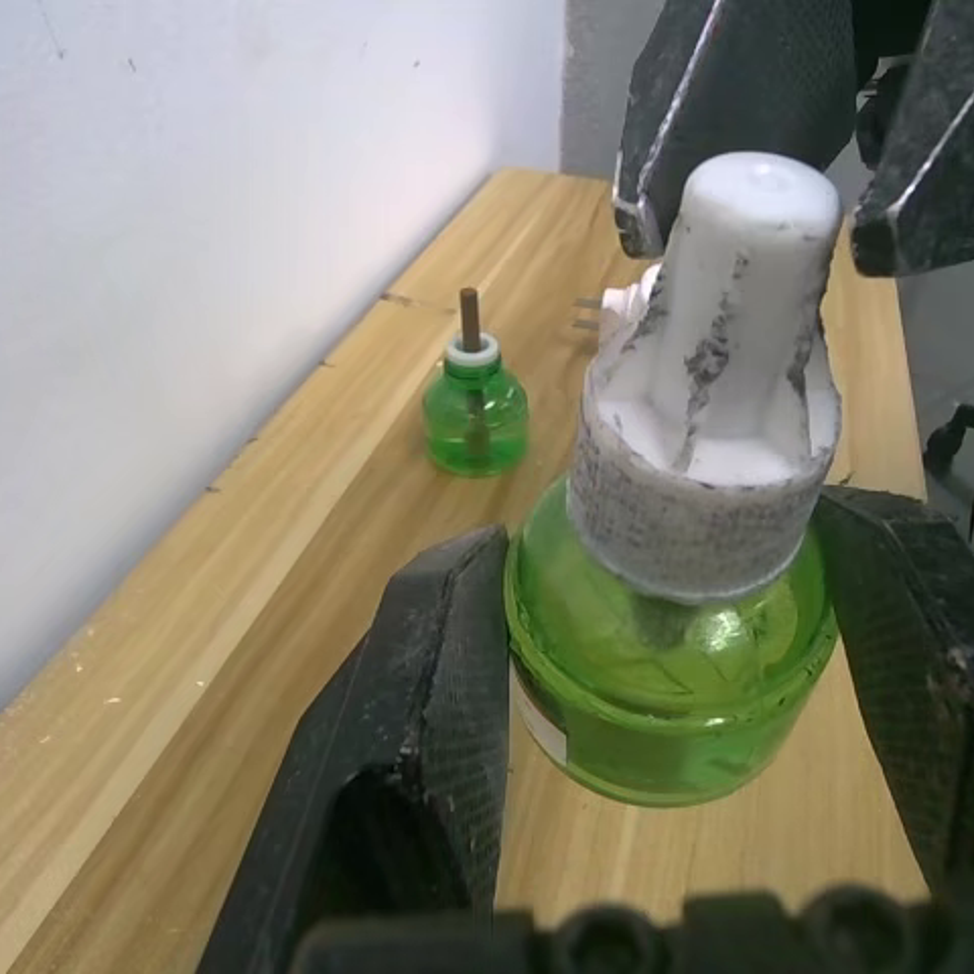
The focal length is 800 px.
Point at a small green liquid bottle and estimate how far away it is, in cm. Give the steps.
Position in the image: (664, 701)
Edges: (509, 623), (813, 686)
Span in the image = √((813 − 509)² + (686 − 623)²) = 310 px
Actual span ≈ 3.5 cm
Distance = focal length × actual span / span in the image = 800 × 3.5 / 310 = 9.0 cm
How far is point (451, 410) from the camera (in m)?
0.31
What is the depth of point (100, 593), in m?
0.28
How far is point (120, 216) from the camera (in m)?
0.25
